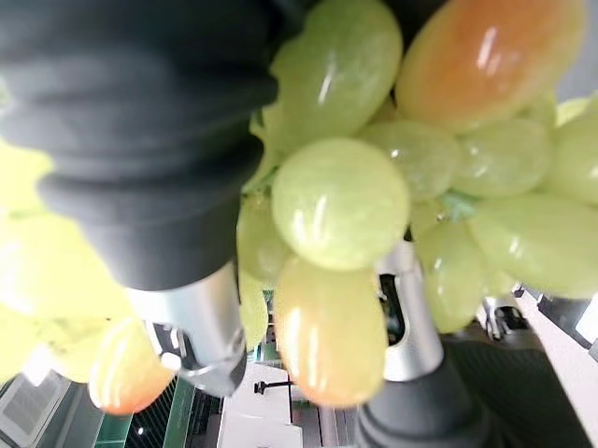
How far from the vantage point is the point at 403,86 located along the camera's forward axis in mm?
74

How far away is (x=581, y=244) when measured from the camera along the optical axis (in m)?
0.078

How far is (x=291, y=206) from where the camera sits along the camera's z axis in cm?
7.0

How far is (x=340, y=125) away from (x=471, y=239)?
5.6 centimetres

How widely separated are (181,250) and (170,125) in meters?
0.025

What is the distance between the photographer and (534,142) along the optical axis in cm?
7.5

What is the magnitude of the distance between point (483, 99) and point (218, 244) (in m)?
0.069

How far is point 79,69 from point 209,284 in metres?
0.045

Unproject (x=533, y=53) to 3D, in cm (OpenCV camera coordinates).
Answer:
(5.3, -3.9, 6.2)

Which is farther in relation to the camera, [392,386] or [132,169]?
[392,386]

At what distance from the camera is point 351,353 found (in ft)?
0.243

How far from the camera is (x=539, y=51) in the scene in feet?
0.203

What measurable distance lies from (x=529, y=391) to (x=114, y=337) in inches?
6.19

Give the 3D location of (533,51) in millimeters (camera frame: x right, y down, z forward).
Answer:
(53, -40, 62)

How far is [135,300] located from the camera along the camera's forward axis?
6.9 centimetres

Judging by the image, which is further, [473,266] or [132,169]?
[473,266]

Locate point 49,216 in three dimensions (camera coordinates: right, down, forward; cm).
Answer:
(-6.7, -0.6, 8.4)

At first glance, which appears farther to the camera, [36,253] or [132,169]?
[36,253]

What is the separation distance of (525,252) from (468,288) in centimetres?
1.8

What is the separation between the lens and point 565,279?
8.2 centimetres

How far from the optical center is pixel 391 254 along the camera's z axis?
7.9 cm
